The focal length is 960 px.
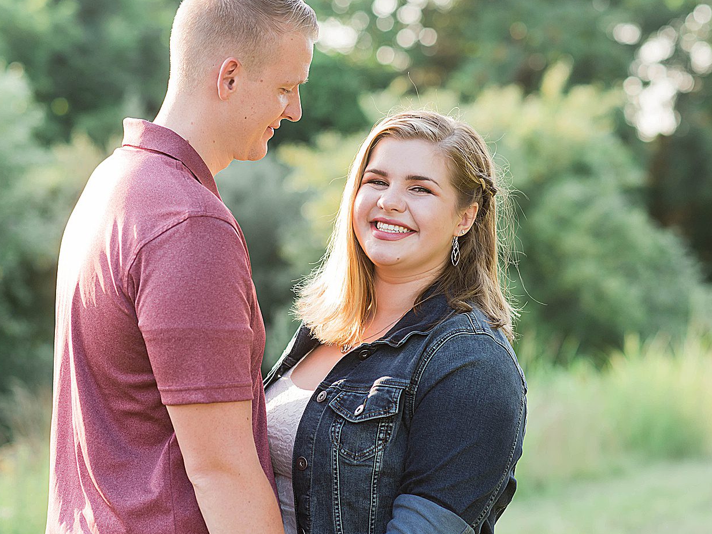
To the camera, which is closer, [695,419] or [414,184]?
[414,184]

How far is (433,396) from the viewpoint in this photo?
6.27 feet

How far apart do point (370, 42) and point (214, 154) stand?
12.3 metres

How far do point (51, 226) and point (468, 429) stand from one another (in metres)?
8.96

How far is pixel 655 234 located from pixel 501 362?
1179 centimetres

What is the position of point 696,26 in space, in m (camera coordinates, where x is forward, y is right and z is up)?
(19.63, 6.95, 4.90)

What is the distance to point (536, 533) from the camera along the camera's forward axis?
664 cm

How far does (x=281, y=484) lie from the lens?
2.08m

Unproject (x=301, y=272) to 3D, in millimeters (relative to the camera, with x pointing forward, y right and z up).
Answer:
(9362, -528, -53)

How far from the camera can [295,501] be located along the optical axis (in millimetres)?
2052

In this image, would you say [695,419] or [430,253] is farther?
[695,419]

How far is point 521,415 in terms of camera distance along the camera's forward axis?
194cm

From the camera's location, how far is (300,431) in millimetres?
2053

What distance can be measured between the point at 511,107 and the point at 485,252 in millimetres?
9567

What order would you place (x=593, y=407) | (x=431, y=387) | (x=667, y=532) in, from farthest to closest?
(x=593, y=407) → (x=667, y=532) → (x=431, y=387)

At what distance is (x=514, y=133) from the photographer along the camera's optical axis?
1115 centimetres

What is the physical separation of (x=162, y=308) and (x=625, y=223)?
10.4 m

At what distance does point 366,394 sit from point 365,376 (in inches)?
2.1

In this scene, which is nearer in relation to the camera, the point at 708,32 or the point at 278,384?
the point at 278,384

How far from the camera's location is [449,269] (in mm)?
2235

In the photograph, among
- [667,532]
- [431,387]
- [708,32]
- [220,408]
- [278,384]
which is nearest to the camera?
[220,408]

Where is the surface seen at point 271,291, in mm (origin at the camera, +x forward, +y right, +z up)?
(9509, -834, -243)

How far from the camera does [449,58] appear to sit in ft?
56.5
